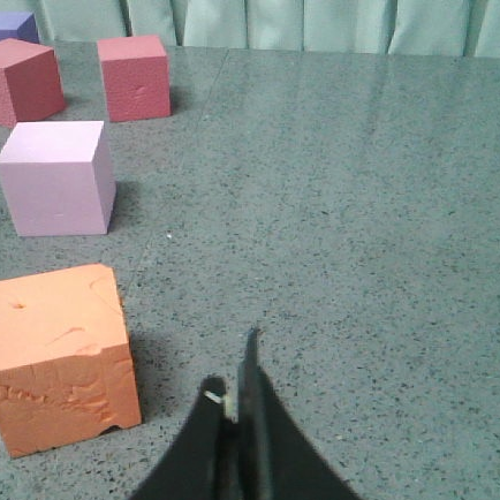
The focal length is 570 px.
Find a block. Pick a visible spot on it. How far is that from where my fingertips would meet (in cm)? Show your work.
Where the fingertips would meet: at (240, 418), depth ≈ 11.7 cm
Block: at (53, 371), depth ≈ 24.2 cm
Forward = object depth − fingertip depth = 24.2 − 11.7 = 12.5 cm
Right of the fingertips ≈ -7.6 cm
Down from the fingertips ≈ 1.4 cm
Straight-line distance = √(forward² + right² + down²) = √(12.5² + (-7.6)² + 1.4²) = 14.7 cm
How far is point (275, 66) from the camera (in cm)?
66.9
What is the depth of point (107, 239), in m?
0.403
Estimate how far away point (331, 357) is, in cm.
31.5
